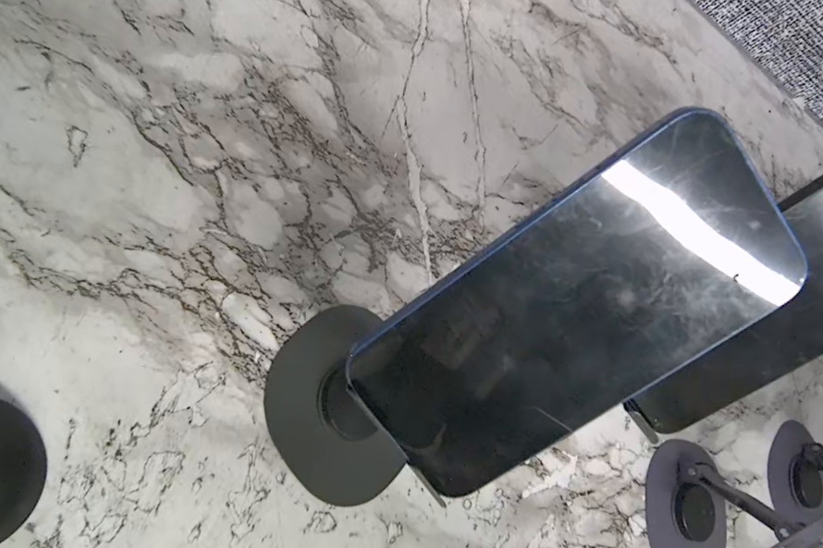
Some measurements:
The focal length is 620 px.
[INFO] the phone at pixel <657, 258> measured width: 7 cm
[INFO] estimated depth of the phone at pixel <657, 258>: 20 cm
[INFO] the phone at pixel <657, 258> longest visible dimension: 14 cm
